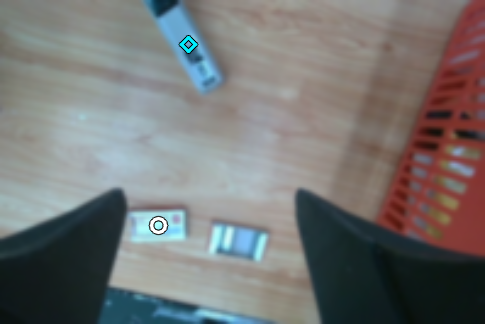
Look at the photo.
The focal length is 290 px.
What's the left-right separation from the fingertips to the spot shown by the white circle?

5.8 cm left

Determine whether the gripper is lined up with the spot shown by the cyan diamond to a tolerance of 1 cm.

no

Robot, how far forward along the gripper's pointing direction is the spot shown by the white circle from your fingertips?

8.2 cm

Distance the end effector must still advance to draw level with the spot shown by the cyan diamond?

18.2 cm

